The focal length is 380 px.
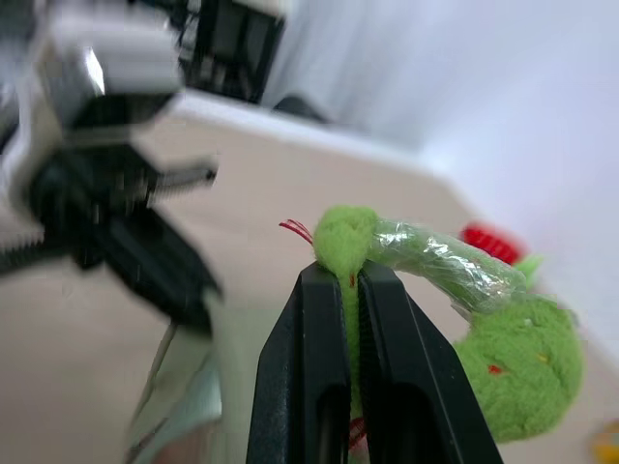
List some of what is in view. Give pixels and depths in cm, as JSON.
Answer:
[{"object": "green plush keychain", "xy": [449, 263], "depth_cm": 10.4}]

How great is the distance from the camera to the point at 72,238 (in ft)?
0.513

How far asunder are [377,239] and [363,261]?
1.3cm

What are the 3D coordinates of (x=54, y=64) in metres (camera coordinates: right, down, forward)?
(-0.085, -0.057, 0.128)

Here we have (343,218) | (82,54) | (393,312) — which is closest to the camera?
(393,312)

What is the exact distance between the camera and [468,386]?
0.203ft

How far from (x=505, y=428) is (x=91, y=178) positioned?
159 mm

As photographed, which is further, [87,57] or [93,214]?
[93,214]

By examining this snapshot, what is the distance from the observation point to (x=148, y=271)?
150mm

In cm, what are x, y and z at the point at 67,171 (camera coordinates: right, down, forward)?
(-9.5, -2.4, 15.1)

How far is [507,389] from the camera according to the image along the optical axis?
3.42 inches

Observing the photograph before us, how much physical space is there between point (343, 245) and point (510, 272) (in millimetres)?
54

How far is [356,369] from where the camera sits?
7.4cm

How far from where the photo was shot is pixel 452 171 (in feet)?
2.657

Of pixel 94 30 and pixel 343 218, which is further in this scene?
pixel 94 30

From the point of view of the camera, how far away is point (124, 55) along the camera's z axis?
129 mm

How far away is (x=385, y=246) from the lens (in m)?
0.101

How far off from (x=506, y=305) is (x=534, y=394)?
0.076 feet
